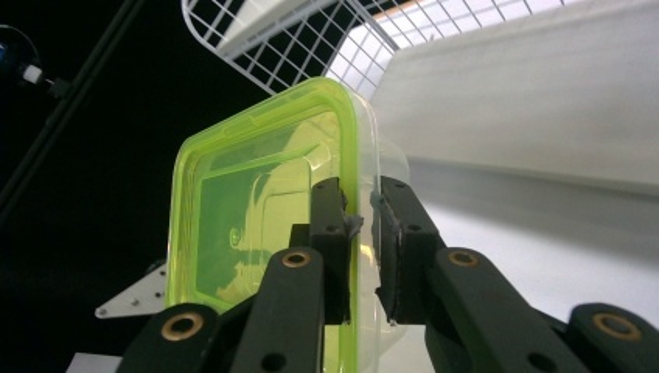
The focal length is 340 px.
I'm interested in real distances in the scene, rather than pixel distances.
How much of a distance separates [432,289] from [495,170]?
222mm

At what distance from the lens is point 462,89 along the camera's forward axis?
0.321m

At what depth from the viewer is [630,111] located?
0.673 ft

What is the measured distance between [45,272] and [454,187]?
4.003ft

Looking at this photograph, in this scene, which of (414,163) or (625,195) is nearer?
(625,195)

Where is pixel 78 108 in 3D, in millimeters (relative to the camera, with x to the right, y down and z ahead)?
(-711, -222, 952)

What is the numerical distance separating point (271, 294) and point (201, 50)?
119.4cm

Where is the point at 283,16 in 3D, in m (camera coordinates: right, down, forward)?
(-0.028, -0.105, 0.207)

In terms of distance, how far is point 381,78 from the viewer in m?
0.443

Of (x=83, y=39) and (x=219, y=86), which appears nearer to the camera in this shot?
(x=83, y=39)

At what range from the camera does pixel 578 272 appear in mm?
200

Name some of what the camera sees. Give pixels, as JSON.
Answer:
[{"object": "container", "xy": [257, 202]}]

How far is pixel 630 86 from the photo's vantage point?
212 millimetres

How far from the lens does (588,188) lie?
0.216 m

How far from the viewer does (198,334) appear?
55 mm

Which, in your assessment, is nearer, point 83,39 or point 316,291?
point 316,291

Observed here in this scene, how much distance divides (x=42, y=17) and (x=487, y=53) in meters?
1.121

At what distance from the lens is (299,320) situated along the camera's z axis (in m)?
0.055
